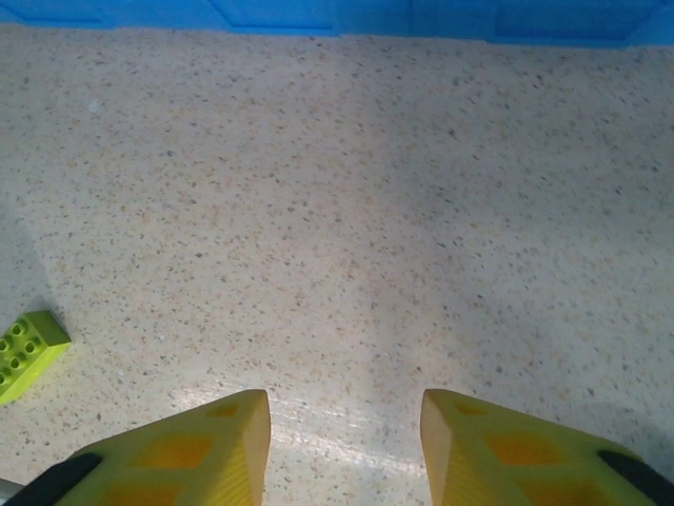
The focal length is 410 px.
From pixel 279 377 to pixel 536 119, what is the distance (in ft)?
0.729

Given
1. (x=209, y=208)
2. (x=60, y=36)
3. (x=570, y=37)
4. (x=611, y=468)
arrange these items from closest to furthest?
(x=611, y=468), (x=570, y=37), (x=209, y=208), (x=60, y=36)

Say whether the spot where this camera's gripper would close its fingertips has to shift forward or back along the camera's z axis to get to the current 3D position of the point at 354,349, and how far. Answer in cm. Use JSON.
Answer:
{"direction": "forward", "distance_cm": 16.4}

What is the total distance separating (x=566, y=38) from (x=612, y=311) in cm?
15.3

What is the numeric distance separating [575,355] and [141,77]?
336 mm

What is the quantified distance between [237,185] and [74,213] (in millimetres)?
128

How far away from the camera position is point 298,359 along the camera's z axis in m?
0.263

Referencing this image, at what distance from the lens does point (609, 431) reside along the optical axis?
0.228m

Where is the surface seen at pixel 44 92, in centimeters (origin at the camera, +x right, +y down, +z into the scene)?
(-22.0, -12.4, 30.5)

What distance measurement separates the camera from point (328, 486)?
257 mm

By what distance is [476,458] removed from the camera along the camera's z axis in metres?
0.061

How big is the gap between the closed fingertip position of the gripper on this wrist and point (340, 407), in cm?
17.4

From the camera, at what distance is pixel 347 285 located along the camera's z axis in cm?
25.9

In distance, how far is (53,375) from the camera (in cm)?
29.6

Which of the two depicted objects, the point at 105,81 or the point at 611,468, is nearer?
the point at 611,468

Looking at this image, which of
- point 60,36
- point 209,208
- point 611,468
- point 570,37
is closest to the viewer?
point 611,468

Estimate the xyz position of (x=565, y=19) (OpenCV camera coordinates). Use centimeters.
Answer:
(11.4, -12.0, 20.6)

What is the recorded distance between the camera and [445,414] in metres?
0.075

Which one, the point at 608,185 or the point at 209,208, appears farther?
the point at 209,208

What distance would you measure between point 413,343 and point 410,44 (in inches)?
7.26

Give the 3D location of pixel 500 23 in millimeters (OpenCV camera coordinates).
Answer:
(85, -123, 214)

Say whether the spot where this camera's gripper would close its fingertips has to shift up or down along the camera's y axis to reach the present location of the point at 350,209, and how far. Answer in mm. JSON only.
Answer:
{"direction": "up", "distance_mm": 65}

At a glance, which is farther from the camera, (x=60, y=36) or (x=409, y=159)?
(x=60, y=36)

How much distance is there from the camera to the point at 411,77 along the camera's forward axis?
25.5 cm

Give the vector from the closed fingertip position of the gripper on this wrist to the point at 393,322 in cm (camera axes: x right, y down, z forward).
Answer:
(3.2, 0.5, 16.0)

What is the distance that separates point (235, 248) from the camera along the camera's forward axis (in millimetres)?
273

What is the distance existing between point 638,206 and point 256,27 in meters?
0.244
